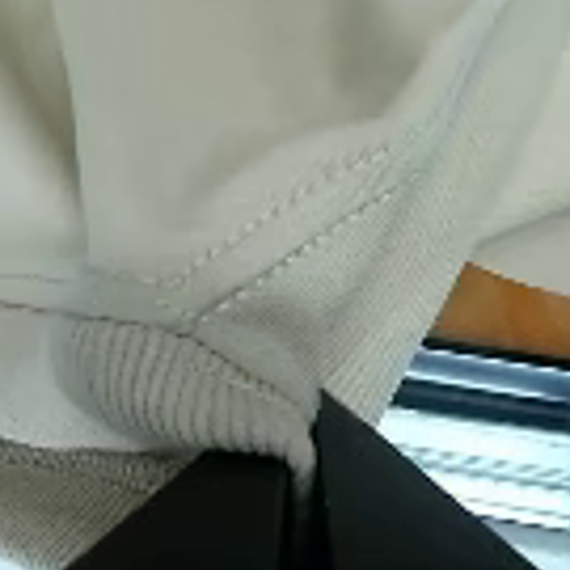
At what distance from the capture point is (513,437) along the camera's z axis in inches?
14.16

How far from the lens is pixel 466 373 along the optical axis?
1.167 ft

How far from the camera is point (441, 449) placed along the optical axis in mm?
364

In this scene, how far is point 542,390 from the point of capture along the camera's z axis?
354 millimetres

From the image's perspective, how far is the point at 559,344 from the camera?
1.139 feet

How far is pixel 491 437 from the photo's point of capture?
14.21 inches

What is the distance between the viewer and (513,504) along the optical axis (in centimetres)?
36.6

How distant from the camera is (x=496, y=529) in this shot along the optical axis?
0.371m

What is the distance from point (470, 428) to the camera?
1.185 feet
